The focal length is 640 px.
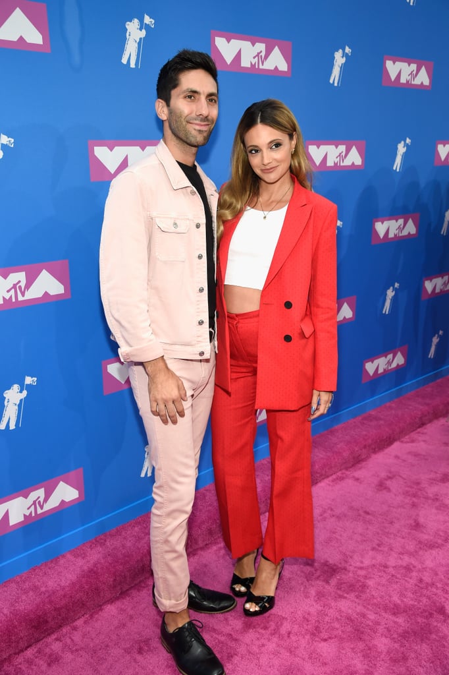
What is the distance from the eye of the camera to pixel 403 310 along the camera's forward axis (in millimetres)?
3947

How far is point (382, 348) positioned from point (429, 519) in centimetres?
129

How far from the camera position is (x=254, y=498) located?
2.28 meters

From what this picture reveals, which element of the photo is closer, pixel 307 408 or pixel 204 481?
pixel 307 408

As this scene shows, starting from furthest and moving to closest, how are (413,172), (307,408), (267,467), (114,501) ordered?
(413,172), (267,467), (114,501), (307,408)

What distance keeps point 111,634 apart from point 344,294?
6.86 ft

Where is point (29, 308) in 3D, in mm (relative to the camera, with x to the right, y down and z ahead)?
(-652, -98, 2135)

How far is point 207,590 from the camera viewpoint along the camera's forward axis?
2270mm

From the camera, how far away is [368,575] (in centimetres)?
244

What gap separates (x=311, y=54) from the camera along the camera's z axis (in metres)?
2.95

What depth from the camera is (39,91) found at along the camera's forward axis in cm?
201

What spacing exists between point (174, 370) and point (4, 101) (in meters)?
0.97

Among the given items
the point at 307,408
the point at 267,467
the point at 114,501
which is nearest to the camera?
the point at 307,408

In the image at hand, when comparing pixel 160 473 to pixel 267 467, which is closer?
pixel 160 473

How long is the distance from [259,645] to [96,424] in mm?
972

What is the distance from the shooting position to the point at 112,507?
2615 mm

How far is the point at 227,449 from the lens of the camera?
2.19 meters

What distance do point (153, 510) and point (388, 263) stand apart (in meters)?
2.34

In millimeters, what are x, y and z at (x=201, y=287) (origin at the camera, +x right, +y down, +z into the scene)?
(-67, -146, 1874)

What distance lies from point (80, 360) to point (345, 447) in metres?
1.59

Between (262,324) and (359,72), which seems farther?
(359,72)

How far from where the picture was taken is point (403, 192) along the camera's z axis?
372 centimetres

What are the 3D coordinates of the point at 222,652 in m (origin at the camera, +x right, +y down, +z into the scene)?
(-0.01, 1.01, 2.05)
